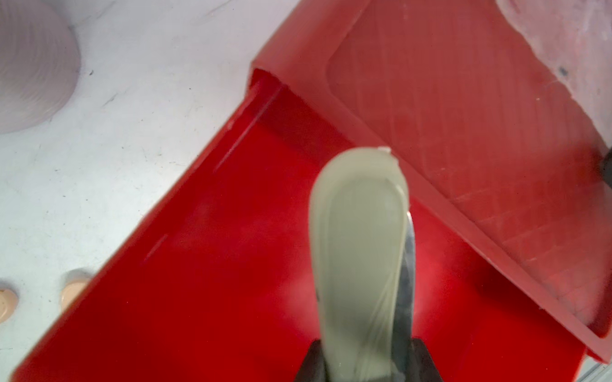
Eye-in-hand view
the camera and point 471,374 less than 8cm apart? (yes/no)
no
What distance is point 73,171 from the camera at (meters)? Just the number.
0.261
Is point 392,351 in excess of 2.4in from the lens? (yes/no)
yes
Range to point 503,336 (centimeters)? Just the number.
16.5
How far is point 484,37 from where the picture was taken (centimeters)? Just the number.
9.2
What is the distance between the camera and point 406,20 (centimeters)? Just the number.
8.4
